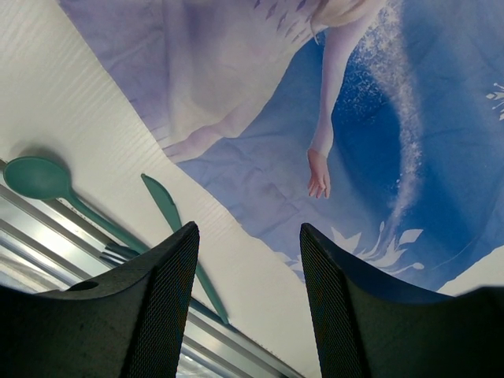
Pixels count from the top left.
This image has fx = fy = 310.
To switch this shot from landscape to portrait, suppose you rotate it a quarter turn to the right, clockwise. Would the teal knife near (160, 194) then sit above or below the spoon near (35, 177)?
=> below
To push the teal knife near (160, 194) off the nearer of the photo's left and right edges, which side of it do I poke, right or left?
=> right
